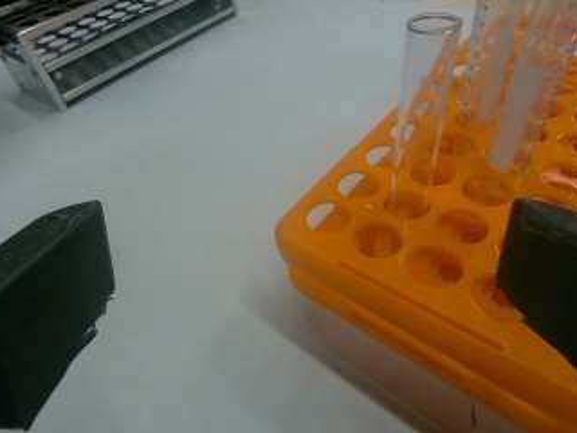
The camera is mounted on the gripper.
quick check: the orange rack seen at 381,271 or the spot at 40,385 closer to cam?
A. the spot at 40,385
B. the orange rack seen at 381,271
A
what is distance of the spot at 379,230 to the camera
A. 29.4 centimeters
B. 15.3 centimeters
B
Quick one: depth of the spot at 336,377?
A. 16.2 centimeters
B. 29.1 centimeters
A
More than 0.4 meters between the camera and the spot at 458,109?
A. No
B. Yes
A
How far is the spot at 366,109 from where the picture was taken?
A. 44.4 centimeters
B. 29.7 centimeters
B
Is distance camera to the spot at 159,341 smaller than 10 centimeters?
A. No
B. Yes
A
